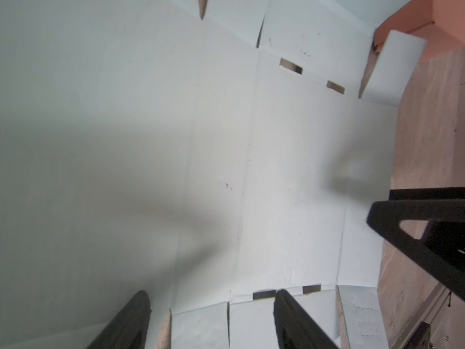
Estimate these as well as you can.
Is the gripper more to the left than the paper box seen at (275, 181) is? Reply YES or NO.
YES

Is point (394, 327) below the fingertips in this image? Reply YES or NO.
YES

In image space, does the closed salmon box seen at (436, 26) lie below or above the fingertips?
above

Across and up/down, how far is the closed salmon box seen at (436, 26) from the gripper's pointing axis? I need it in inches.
right: 7.8 and up: 4.9

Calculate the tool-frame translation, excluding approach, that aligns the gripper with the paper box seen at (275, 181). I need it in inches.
right: 1.7 and up: 1.2

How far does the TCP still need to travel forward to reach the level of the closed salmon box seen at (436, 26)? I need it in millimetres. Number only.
149

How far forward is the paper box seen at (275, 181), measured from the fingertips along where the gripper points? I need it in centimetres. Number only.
5.8

